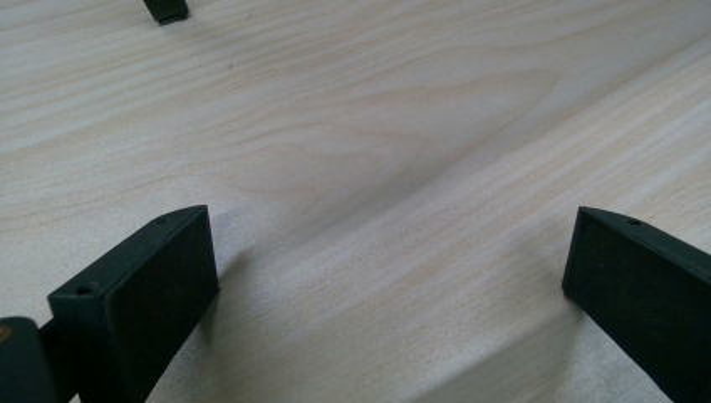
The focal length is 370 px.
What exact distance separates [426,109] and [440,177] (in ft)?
0.113

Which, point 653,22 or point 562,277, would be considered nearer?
point 562,277

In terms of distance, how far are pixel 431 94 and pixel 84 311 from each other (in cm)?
14.7

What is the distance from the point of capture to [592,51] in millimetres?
178

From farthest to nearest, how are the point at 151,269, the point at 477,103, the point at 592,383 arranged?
the point at 477,103 > the point at 592,383 > the point at 151,269

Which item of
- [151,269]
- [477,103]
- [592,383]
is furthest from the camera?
[477,103]

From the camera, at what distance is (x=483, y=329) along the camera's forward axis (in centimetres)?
12.5

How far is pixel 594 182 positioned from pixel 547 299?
5.3 cm

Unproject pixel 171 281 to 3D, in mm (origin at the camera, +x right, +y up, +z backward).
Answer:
(-42, -18, -83)

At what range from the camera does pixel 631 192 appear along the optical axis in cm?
14.2

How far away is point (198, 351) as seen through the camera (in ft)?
0.360

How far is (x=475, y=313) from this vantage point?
0.417 ft

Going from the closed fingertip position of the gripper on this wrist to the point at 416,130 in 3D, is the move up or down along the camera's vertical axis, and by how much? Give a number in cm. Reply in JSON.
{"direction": "up", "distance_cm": 3.8}

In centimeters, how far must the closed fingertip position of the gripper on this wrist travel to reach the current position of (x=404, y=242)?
2.6

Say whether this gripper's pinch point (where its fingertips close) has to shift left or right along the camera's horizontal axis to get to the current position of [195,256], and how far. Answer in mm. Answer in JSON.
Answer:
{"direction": "left", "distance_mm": 50}

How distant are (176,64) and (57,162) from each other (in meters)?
0.069

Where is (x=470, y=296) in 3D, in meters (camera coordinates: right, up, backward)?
(0.041, -0.034, -0.130)

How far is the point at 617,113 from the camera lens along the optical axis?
16.0cm

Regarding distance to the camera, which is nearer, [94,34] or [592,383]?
[592,383]

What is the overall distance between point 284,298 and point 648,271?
103mm

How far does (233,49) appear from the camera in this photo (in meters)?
0.183

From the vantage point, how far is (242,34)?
18.8 centimetres

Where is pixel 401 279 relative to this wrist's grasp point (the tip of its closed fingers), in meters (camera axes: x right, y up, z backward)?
(0.007, -0.021, -0.019)

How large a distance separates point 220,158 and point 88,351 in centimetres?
9.6

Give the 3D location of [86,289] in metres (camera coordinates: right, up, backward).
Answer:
(-0.048, -0.016, -0.065)

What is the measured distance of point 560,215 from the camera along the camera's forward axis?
0.142m
